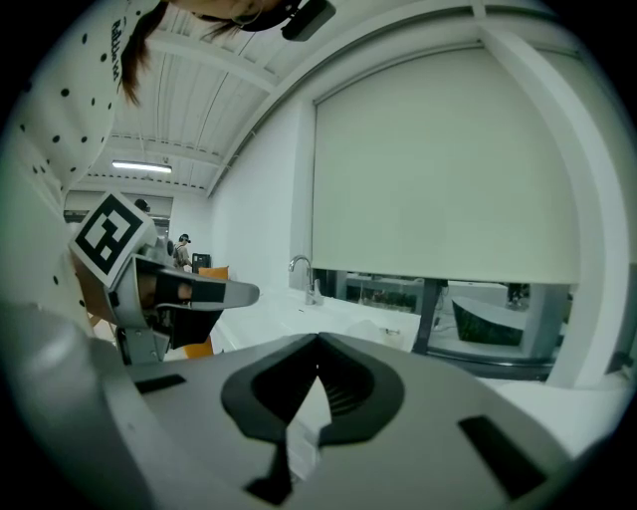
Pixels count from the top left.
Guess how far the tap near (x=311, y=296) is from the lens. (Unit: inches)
29
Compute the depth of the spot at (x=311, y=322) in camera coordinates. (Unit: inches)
26
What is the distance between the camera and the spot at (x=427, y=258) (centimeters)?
61
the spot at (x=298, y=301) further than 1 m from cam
no
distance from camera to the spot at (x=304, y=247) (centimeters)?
107
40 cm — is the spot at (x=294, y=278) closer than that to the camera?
no
